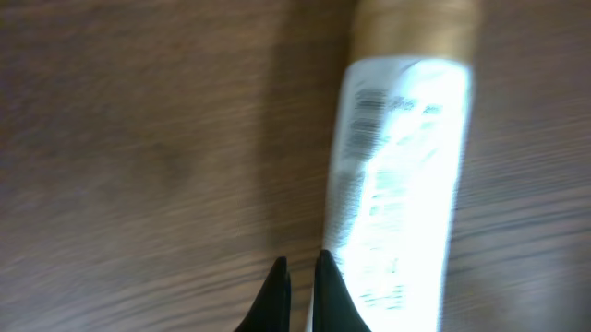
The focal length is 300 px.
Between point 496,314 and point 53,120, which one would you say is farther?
point 496,314

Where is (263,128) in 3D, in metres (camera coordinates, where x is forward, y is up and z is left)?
(0.147, 0.019, 0.016)

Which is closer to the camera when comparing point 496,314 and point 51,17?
point 51,17

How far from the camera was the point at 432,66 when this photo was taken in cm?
10.7

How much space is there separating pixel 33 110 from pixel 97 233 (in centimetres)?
6.3

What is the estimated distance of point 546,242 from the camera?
0.573ft

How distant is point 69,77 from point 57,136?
0.03 m

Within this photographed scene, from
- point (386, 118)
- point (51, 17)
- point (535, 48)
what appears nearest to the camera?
point (386, 118)

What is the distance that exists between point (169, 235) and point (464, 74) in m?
0.15

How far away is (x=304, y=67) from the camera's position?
0.15 meters

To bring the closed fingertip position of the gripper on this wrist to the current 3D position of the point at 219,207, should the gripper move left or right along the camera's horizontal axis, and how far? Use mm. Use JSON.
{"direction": "left", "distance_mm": 37}

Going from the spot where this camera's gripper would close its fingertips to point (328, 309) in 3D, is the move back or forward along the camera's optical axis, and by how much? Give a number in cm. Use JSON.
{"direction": "back", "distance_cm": 3.3}

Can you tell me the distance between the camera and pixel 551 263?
17.7 centimetres

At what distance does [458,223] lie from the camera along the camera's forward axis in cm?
16.6

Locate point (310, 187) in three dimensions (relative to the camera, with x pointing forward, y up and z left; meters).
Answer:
(0.153, -0.011, -0.007)

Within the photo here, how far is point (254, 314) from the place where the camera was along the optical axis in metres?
0.06

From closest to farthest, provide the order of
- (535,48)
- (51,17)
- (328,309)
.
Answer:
(328,309) < (51,17) < (535,48)

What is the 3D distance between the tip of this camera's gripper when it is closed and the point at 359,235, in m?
0.03

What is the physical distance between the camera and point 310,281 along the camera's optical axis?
15.4 centimetres

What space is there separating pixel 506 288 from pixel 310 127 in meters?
0.15

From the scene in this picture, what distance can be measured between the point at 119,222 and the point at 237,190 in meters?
0.06

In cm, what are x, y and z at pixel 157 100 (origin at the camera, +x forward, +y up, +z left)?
(14.0, 3.1, 6.5)

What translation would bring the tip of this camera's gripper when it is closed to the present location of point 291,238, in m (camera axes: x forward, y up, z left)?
(0.060, -0.003, 0.002)

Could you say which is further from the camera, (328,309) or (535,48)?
(535,48)

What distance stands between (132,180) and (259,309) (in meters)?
0.11

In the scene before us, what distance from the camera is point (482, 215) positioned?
0.17 meters

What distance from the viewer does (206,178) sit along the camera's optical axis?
0.482 ft
